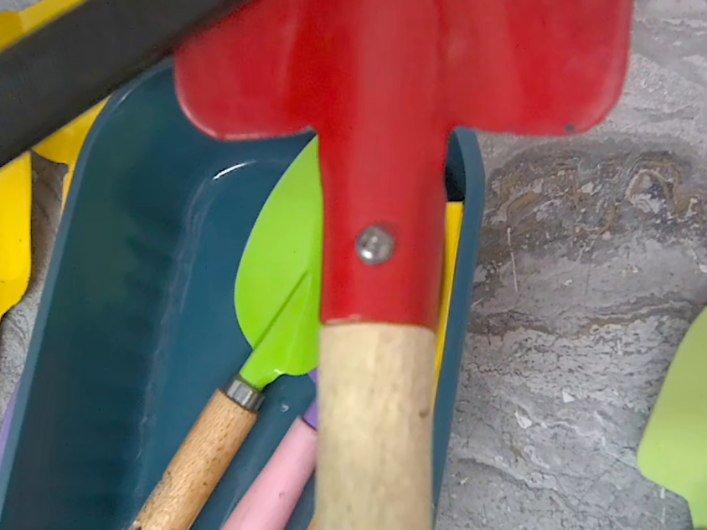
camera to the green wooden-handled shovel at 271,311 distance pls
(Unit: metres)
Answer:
0.257 metres
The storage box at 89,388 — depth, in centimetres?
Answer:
24.2 centimetres
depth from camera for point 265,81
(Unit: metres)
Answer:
0.098 metres
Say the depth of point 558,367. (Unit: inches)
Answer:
8.8 inches
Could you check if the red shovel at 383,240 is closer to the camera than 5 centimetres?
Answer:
Nope
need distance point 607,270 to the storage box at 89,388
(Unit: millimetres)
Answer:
223 millimetres
